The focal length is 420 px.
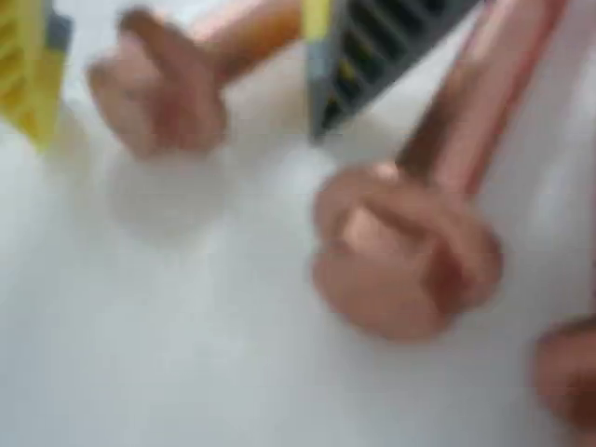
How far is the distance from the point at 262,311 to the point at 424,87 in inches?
2.77

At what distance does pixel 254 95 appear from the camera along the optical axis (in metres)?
0.110

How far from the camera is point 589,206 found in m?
0.116

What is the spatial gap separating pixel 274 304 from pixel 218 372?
2.1 cm

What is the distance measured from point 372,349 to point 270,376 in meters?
0.026

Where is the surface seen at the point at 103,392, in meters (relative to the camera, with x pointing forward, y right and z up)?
(0.100, -0.043, -0.041)

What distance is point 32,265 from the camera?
0.109m

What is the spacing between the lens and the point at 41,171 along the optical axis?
0.107 metres

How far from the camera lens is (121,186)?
0.110 meters

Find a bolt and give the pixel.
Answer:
(163, 88)

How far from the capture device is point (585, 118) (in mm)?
118

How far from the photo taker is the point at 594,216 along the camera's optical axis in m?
0.115

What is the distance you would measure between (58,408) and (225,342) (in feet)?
0.138

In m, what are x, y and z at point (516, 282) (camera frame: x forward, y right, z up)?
(0.110, 0.059, -0.017)

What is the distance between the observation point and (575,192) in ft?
0.383
